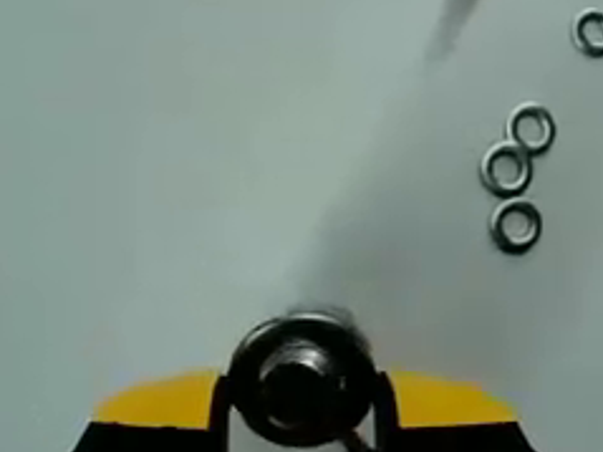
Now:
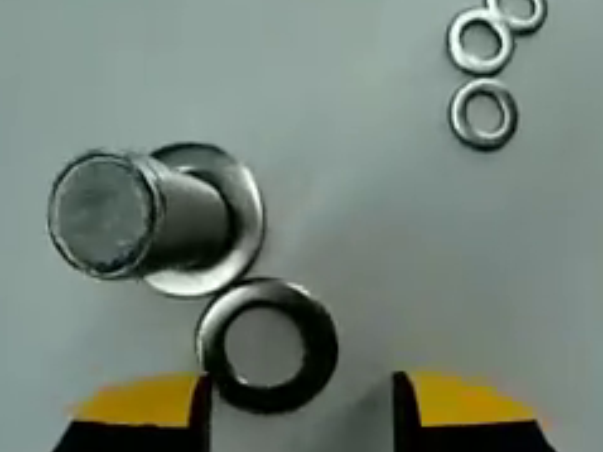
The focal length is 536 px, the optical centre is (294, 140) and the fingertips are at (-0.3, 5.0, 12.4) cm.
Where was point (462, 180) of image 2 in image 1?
[505, 277]
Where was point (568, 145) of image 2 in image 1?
[586, 231]
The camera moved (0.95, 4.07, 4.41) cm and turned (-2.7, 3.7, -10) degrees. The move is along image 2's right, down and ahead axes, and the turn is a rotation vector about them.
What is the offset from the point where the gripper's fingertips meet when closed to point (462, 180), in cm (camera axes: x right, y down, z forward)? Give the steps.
Same point in image 1: (505, 277)
Lens distortion: too large to triangulate
Depth by eye ≈ 13.6 cm
Right of the camera ≈ 4.4 cm
Down from the camera ≈ 1.1 cm
From the fingertips = (right, down, depth) - fingertips = (4.4, 1.1, 13.6) - (-0.3, 5.0, 12.4) = (4.7, -3.9, 1.2) cm
Would closing now pinch that exact spot? no
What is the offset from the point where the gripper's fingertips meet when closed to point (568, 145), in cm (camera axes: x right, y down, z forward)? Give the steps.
Same point in image 1: (586, 231)
Lens distortion: too large to triangulate
Depth by eye ≈ 13.7 cm
Right of the camera ≈ 7.7 cm
Down from the camera ≈ 0.1 cm
From the fingertips = (right, down, depth) - fingertips = (7.7, 0.1, 13.7) - (-0.3, 5.0, 12.4) = (8.0, -4.9, 1.3) cm
Would closing now pinch that exact spot? no
